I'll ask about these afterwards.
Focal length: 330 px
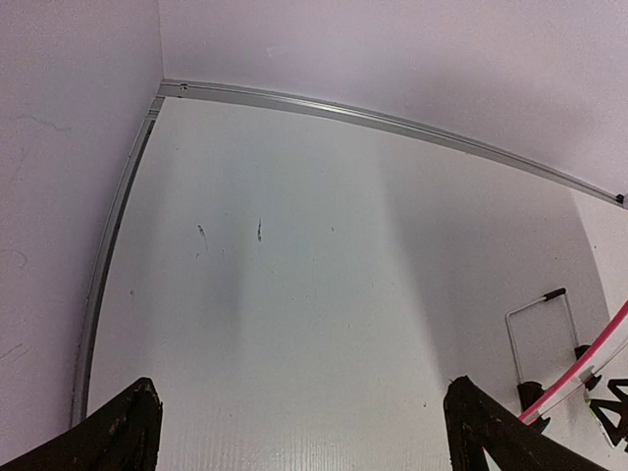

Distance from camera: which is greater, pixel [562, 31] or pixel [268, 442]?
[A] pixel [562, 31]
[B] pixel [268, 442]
[A]
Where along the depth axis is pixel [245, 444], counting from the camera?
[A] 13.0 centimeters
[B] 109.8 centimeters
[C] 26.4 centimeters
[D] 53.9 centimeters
[C]
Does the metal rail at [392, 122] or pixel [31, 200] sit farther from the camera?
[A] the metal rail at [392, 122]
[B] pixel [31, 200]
[A]
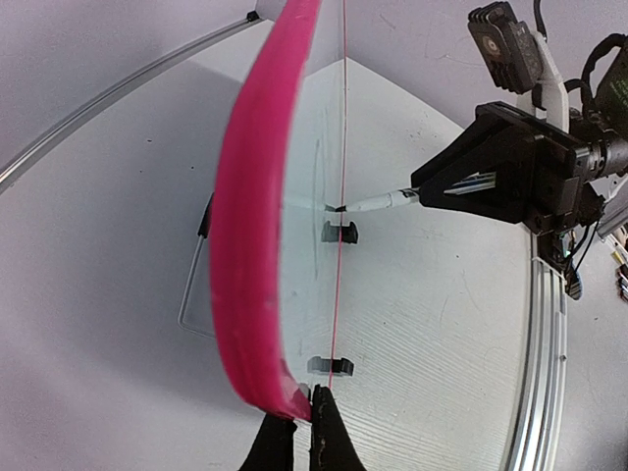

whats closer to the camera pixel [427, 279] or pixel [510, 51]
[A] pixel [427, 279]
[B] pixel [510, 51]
[B]
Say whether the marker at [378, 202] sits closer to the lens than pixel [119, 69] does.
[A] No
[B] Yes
[B]
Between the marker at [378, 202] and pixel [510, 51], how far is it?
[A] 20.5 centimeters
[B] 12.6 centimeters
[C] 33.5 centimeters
[B]
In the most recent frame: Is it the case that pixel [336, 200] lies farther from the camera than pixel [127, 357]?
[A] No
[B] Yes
[B]
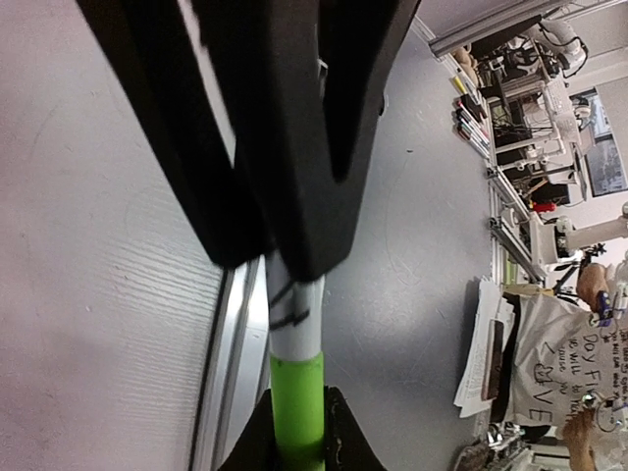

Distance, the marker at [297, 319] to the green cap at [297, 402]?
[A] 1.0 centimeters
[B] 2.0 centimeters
[B]
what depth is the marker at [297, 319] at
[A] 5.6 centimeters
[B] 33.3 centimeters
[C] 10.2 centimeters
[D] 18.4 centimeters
[A]
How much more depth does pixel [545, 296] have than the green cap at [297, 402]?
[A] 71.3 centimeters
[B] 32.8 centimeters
[A]
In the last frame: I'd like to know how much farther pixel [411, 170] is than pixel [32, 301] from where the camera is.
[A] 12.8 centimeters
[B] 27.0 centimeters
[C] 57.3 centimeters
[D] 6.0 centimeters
[B]
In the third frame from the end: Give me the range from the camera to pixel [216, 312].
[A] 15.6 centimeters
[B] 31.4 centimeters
[B]
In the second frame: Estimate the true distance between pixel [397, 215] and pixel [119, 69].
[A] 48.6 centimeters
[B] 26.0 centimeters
[A]
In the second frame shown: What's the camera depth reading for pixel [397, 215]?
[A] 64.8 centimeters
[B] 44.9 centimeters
[B]
